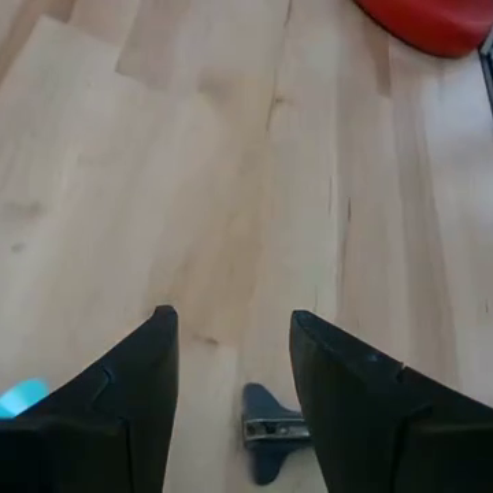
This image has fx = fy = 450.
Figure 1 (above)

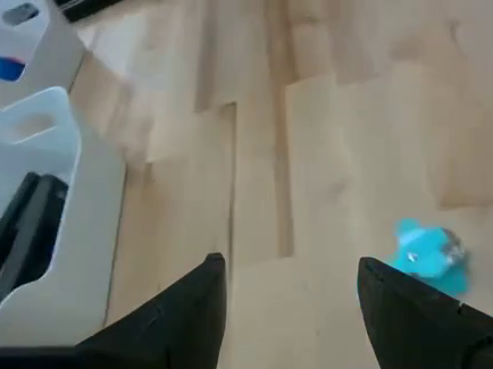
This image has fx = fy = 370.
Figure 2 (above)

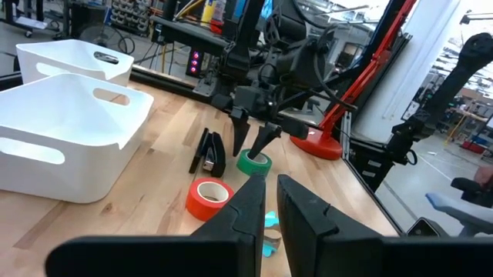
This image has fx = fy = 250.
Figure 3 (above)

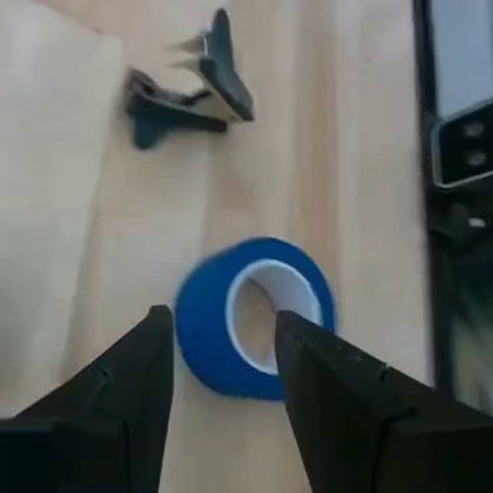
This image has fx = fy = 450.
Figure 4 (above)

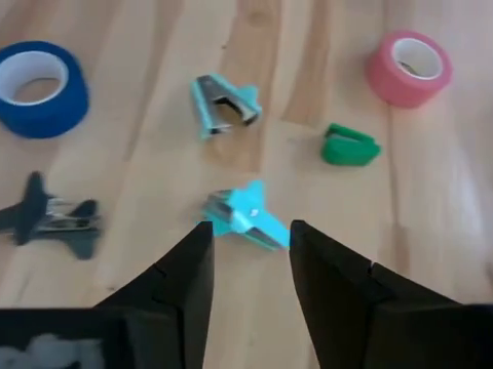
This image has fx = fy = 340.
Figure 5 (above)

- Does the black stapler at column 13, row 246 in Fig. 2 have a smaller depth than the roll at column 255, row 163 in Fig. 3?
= Yes
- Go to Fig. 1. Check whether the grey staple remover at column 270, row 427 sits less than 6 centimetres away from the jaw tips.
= No
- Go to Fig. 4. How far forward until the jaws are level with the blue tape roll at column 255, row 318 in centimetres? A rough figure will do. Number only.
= 10
